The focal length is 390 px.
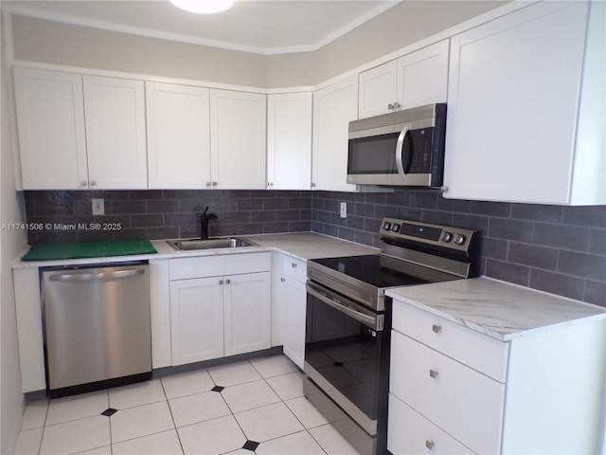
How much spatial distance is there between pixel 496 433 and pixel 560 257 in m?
0.81

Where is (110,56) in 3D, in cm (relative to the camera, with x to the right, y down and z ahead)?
(-133, -118, 266)

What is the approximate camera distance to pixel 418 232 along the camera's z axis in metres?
2.32

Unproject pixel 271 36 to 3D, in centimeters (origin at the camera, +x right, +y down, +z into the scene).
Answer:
(-24, -142, 286)

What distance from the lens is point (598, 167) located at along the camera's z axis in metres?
1.43

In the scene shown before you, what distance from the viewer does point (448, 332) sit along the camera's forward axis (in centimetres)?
153

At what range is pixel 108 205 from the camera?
2961 millimetres

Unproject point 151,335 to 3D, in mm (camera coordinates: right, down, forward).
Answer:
(-1057, 752, 2697)

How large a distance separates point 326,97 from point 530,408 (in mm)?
2271

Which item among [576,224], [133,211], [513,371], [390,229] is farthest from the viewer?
[133,211]

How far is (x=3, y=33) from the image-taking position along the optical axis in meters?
2.33

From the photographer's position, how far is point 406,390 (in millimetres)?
1763

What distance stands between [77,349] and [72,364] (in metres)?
0.10

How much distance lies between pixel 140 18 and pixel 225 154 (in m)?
1.06

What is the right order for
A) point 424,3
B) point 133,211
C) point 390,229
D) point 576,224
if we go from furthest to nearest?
point 133,211 > point 390,229 > point 424,3 > point 576,224

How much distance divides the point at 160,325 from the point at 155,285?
29 centimetres

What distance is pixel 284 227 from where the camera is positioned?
3619 millimetres

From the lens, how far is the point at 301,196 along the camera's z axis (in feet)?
12.0

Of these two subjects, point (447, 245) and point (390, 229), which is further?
point (390, 229)

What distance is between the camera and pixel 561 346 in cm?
146

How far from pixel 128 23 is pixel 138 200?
4.13 ft

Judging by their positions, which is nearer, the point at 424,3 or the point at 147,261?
the point at 424,3

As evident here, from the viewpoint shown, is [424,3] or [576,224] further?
[424,3]
